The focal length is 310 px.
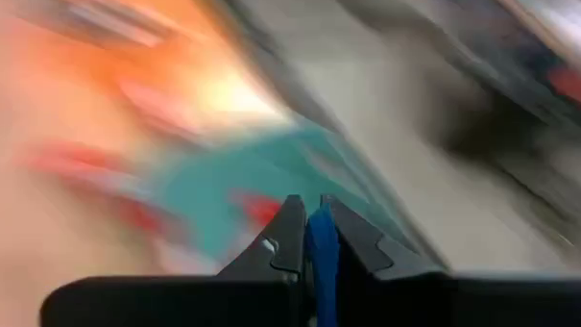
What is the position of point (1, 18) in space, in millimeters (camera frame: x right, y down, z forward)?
(-306, -153, 322)

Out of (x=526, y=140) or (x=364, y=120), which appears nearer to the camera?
(x=364, y=120)

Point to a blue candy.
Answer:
[320,266]

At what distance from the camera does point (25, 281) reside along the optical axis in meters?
0.22

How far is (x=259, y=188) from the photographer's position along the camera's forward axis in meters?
0.35

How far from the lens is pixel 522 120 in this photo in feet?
7.38

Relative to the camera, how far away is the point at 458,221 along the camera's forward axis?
1918 millimetres

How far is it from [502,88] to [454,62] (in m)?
0.59

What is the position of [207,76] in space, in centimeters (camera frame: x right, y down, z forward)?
(-11.0, -11.6, 41.2)

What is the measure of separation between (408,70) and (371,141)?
111.6cm

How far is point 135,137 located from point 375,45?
265.2 cm

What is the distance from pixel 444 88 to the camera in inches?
108.97

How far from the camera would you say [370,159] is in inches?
72.78

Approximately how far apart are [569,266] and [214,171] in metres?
2.84

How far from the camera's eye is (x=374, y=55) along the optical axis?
253.9 centimetres

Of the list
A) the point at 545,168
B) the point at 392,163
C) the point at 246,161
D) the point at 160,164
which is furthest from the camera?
the point at 545,168

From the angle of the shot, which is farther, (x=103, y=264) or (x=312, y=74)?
(x=312, y=74)

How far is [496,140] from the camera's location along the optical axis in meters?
2.38
